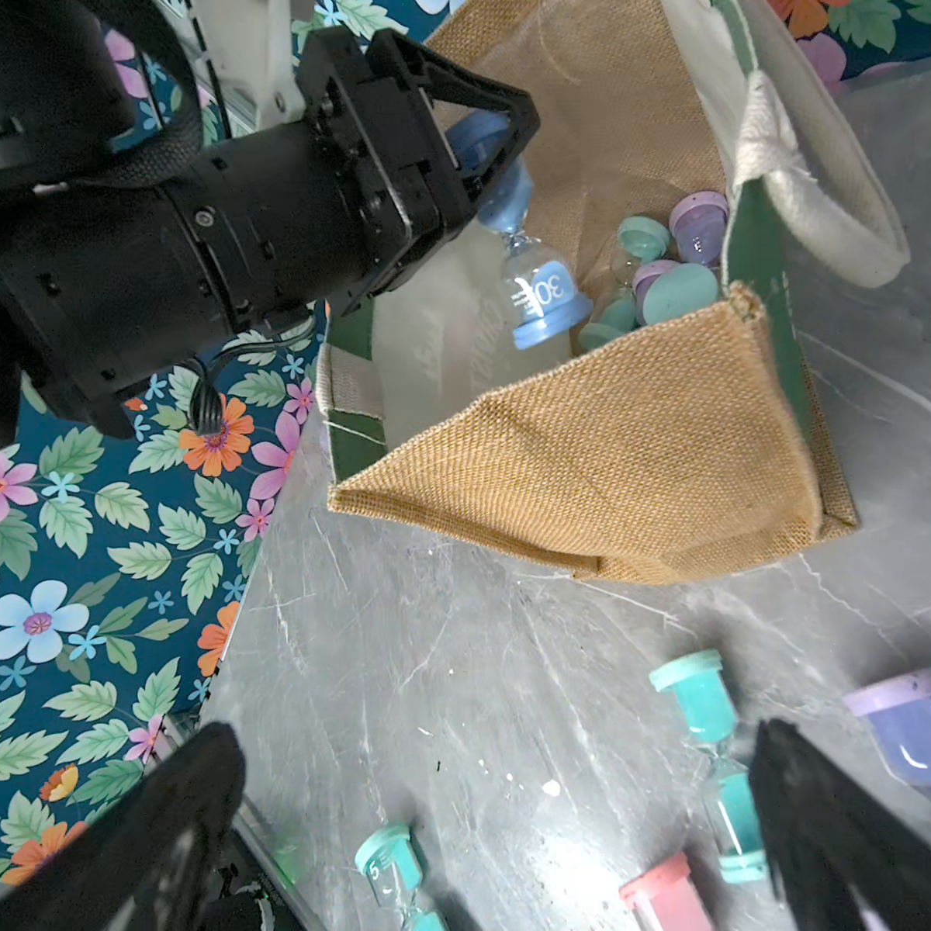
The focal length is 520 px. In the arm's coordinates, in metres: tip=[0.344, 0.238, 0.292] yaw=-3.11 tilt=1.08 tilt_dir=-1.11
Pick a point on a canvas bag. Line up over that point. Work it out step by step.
Canvas bag: at (651, 463)
Spot straight below the gripper: (783, 745)
Error right in the image ≈ 0.002 m
Error up in the image ≈ 0.100 m
Image right, in the arm's axes = (cos(yaw), sin(yaw)) = (cos(-3.11), sin(-3.11)) = (-1.000, -0.032)
Image up, in the arm's axes = (-sin(yaw), cos(yaw)) = (0.032, -1.000)
Move = error right × image right + error up × image up = 0.002 × (-1.000, -0.032) + 0.100 × (0.032, -1.000) = (0.001, -0.100) m
New position = tip + move = (0.344, 0.238) + (0.001, -0.100) = (0.345, 0.138) m
Distance to move = √(0.001² + (-0.100)²) = 0.100 m
Lined up to begin with (within 0.02 m)? 0.100 ≥ 0.02, so no
